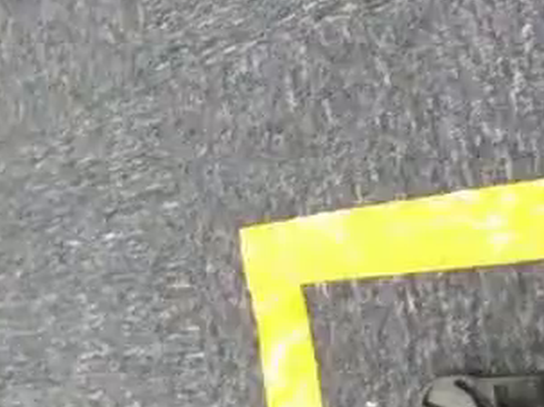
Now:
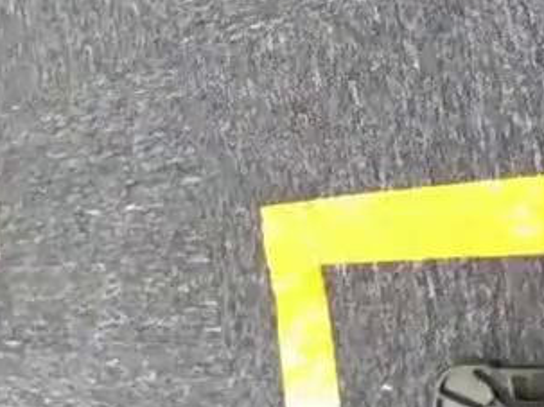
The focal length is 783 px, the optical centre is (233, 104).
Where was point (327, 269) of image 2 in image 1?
[307, 289]
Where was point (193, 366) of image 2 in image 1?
[176, 394]
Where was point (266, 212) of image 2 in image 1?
[245, 234]
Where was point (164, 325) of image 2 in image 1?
[146, 354]
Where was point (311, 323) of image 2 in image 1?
[293, 344]
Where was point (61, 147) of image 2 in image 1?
[40, 179]
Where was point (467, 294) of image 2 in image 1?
[446, 306]
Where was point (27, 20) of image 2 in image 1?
[4, 53]
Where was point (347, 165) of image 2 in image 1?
[323, 183]
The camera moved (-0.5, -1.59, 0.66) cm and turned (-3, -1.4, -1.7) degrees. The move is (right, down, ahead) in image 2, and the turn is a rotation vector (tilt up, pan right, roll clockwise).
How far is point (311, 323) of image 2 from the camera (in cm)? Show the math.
In image 1: (293, 344)
Lens distortion: small
Without the rotation = (293, 344) rotated by (3, 1.4, 1.7) degrees = (305, 302)
Shift in y = 302 - 323 = -21 px
Pixels from centre = 302 - 104 = 198 px
Depth = (focal length · move down - pixels from centre · move ahead) / shift = (783 · (-1.59) - 198 · 0.66) / (-21) = (-1244.97 - 130.68) / (-21) = -1375.65 / (-21) = 65.5 cm
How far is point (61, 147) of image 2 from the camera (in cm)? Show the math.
In image 1: (40, 179)
Lens distortion: small
Without the rotation = (40, 179) rotated by (3, 1.4, 1.7) degrees = (59, 132)
Shift in y = 132 - 147 = -15 px
Pixels from centre = 132 - 104 = 28 px
Depth = (focal length · move down - pixels from centre · move ahead) / shift = (783 · (-1.59) - 28 · 0.66) / (-15) = (-1244.97 - 18.48) / (-15) = -1263.45 / (-15) = 84.2 cm
